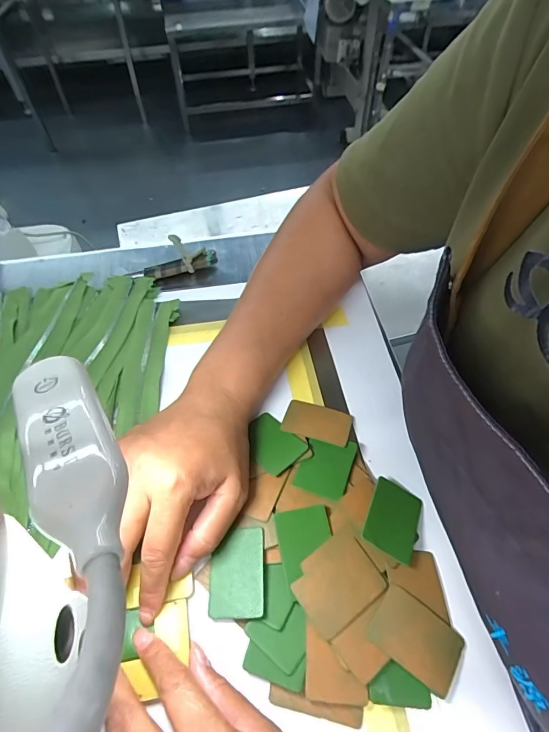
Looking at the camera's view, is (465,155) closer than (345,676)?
No

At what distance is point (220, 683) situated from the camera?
0.21 meters

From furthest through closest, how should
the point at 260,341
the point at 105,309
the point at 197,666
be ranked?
the point at 105,309 > the point at 260,341 > the point at 197,666

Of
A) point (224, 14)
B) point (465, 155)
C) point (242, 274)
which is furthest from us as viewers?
point (224, 14)

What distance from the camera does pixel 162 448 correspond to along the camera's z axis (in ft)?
0.79

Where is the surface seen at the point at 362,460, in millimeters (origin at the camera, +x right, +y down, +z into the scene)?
(65, 72, 297)

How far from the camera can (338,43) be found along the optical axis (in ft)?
6.45

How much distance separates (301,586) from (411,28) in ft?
9.07

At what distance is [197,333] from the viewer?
0.38m

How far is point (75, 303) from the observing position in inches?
15.11

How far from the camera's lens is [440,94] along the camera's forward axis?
0.813 feet

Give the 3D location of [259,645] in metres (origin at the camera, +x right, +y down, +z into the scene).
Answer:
(-0.009, 0.163, 0.223)

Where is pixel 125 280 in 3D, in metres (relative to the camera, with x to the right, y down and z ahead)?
(-0.152, -0.086, 0.407)

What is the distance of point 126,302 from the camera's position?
383mm

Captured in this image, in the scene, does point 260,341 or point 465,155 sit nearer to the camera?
point 465,155

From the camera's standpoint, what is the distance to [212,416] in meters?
0.27

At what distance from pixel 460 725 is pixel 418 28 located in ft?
9.40

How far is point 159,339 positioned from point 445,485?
264 millimetres

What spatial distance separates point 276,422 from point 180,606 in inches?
5.58

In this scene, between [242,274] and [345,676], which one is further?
[242,274]

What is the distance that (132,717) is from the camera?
176 mm

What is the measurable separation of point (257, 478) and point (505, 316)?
183 millimetres

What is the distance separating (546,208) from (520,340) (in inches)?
2.51
